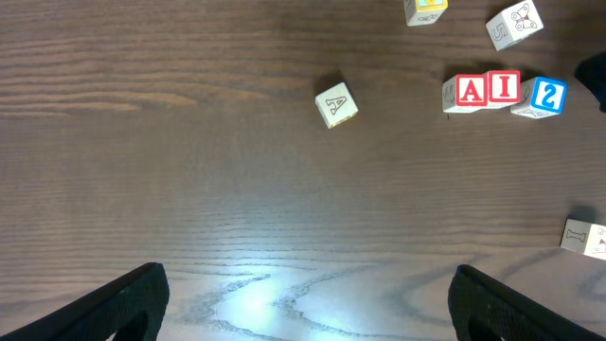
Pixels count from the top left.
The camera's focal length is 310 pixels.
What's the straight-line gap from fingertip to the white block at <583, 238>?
32.6 cm
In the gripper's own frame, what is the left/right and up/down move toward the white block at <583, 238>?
26.2 cm to the right, 11.1 cm down
